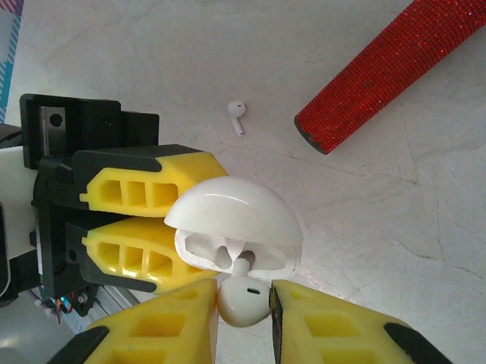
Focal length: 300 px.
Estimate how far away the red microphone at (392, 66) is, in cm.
19.3
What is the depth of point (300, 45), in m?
0.25
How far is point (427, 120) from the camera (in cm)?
20.8
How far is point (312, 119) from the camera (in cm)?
21.3
